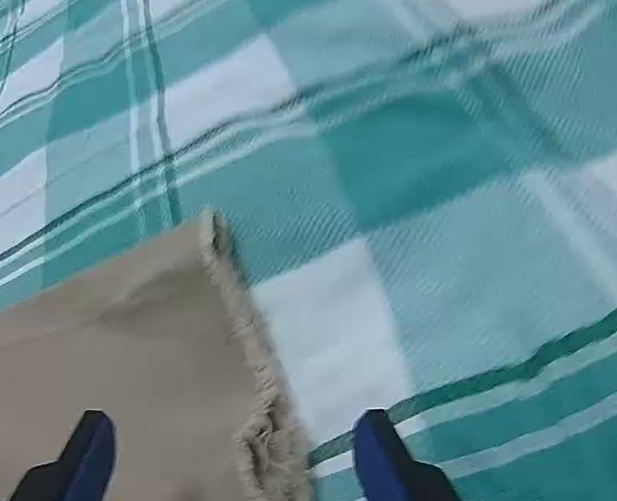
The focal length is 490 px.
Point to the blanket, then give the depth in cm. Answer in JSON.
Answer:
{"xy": [463, 103], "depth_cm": 20.9}

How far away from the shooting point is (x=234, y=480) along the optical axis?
5.44 inches

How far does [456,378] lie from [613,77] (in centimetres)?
15.9

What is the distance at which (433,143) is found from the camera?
20.3 cm

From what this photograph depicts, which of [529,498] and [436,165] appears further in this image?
[436,165]

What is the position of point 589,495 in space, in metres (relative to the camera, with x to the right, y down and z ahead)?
(0.084, 0.066, 0.112)

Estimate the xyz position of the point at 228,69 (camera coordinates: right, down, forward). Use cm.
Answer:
(-4.5, -10.9, 27.8)

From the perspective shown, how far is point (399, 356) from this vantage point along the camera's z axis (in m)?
0.16

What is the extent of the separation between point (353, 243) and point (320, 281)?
0.02 metres

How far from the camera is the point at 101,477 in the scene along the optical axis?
9.1 cm

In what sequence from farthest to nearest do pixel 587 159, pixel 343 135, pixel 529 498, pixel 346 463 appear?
pixel 343 135
pixel 587 159
pixel 346 463
pixel 529 498

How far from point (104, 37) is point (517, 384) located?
394mm

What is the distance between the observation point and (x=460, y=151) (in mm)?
197

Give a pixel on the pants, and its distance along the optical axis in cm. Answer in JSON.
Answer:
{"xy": [143, 382], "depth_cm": 17.5}

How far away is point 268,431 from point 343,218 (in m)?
0.09

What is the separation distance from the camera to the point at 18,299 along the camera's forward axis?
0.24m

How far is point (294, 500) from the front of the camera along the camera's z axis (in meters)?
0.13

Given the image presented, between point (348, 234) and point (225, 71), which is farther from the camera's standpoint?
point (225, 71)

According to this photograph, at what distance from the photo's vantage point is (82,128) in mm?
305
